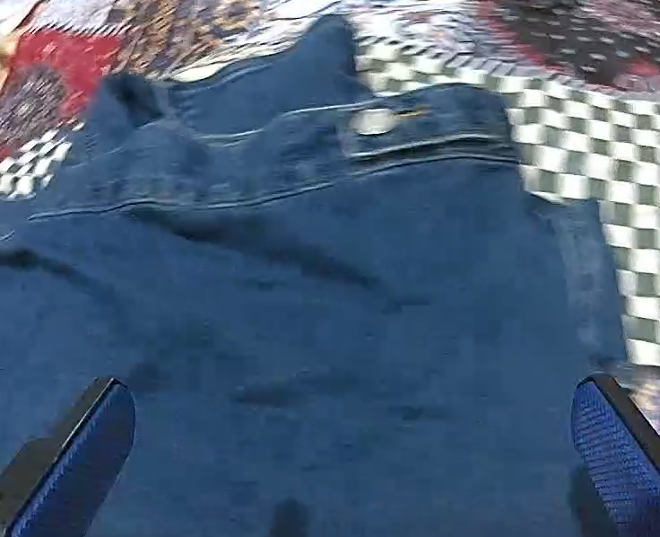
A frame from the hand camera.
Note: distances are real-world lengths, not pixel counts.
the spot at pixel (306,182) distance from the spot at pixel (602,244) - 5.8 inches.
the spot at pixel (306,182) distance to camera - 10.4 inches.
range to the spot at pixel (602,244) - 9.7 inches.
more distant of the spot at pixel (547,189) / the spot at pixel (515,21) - The spot at pixel (515,21).
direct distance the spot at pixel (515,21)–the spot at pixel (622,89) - 3.8 inches.
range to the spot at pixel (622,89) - 12.7 inches.
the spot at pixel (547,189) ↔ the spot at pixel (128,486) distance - 10.5 inches.
